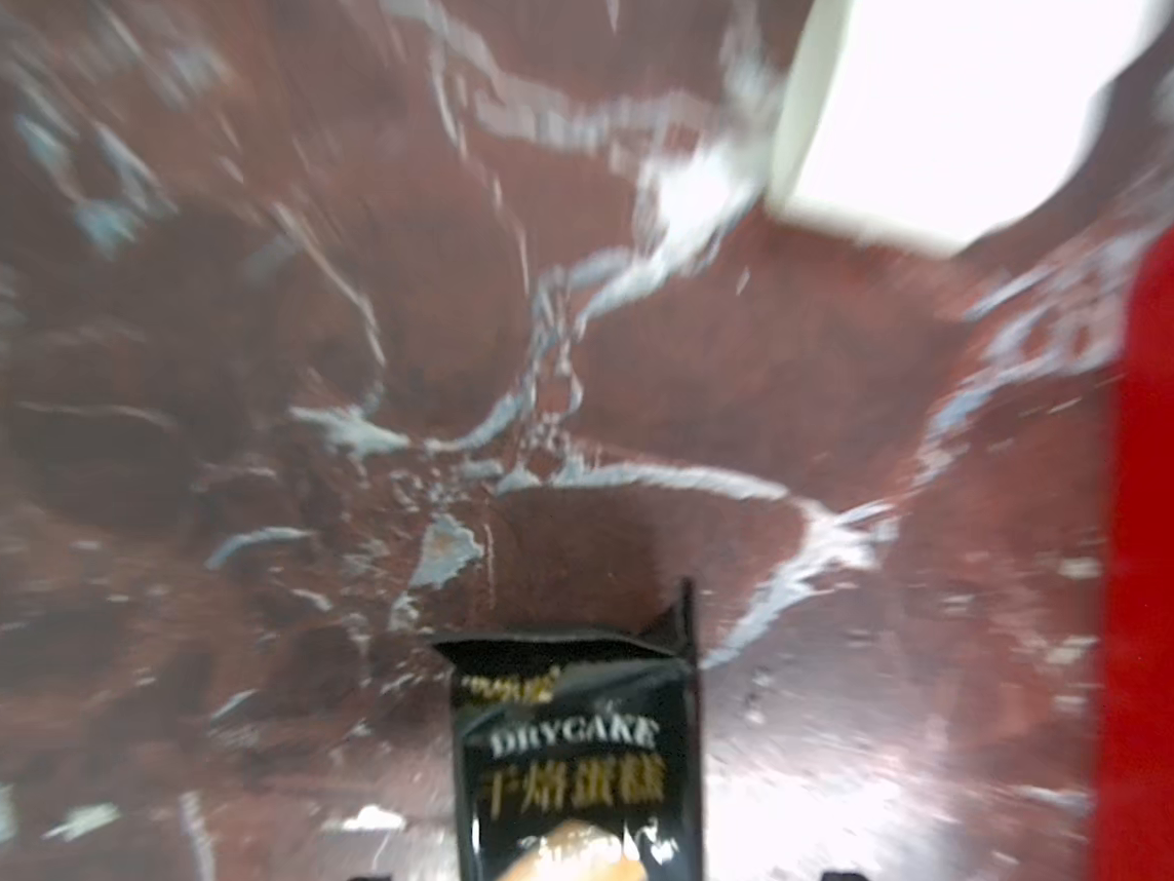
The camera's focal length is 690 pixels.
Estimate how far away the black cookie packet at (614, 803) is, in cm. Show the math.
Physical span ≈ 4.1 cm
Edge pixels: (456, 813), (701, 798)
Apparent span = sqrt((701 - 456)^2 + (813 - 798)^2) = 245 px
Depth = focal length * physical span / apparent span = 690 * 4.1 / 245 = 11.5 cm
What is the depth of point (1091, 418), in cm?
13.6
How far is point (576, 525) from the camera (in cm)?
12.8
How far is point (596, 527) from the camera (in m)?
0.128
